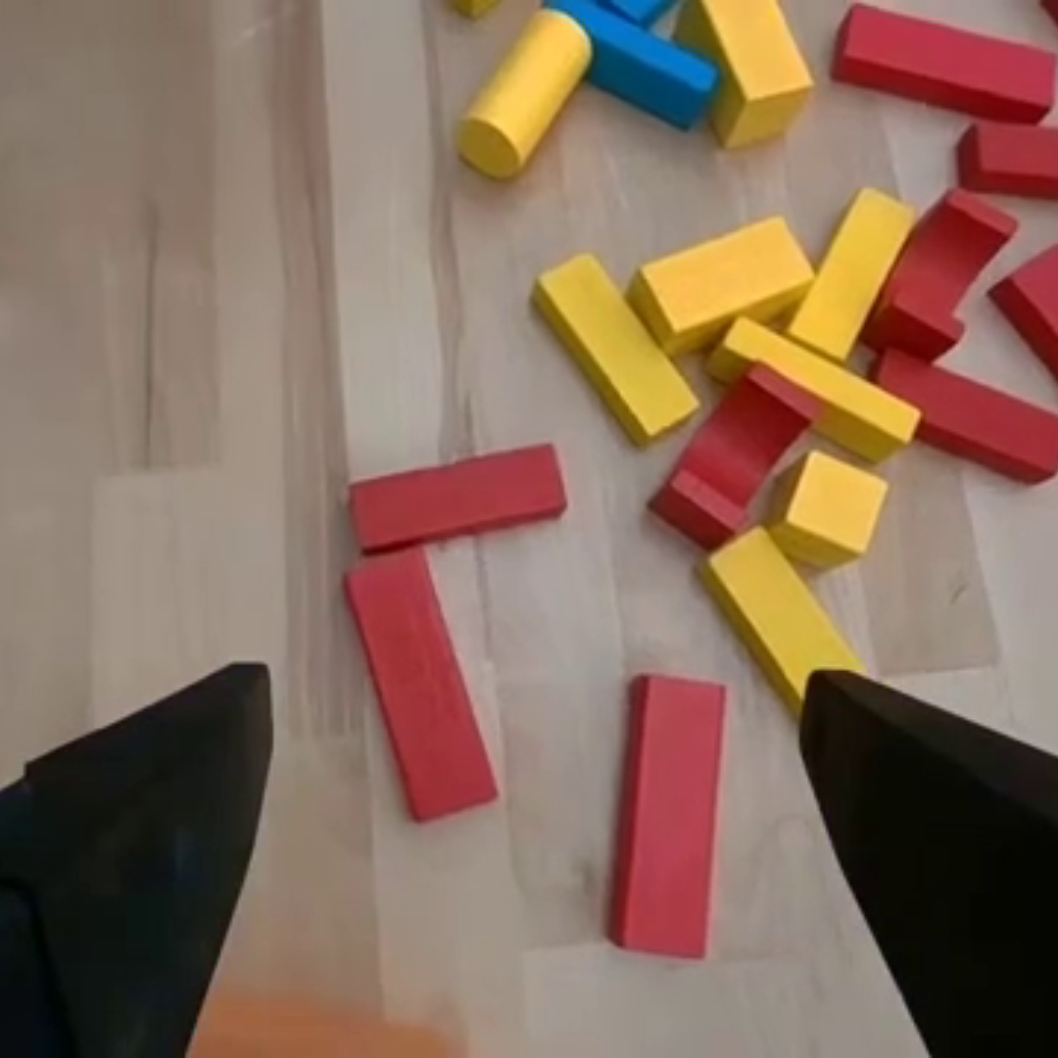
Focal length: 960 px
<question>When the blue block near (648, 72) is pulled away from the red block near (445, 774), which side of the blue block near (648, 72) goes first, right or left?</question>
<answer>right</answer>
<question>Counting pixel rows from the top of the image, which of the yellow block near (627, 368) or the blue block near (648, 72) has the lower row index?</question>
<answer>the blue block</answer>
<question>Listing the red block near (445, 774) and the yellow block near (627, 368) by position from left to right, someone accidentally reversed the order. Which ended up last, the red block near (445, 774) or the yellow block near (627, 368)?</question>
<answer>the red block</answer>
